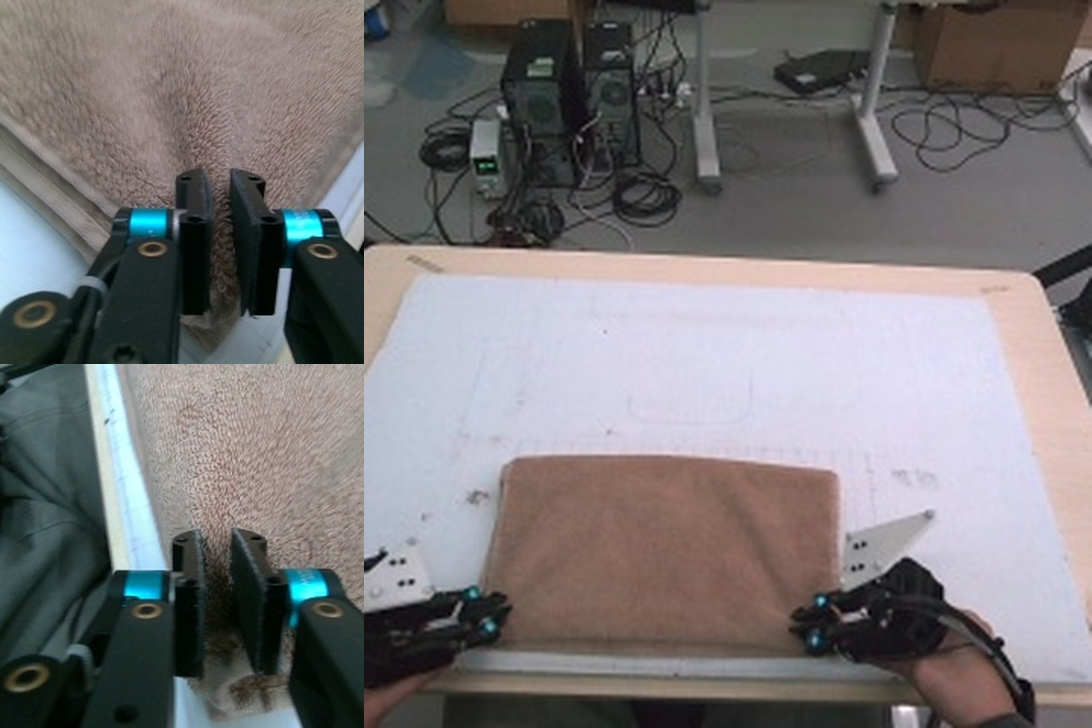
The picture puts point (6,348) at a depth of 1.9in.
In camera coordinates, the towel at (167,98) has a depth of 5.8in.
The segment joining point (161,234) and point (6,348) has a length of 1.6in.
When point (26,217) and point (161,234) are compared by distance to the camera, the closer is point (161,234).
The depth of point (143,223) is 3.2in.
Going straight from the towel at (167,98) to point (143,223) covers 3.2in.
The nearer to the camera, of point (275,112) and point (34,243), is point (34,243).
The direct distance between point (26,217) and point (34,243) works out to 0.4in.
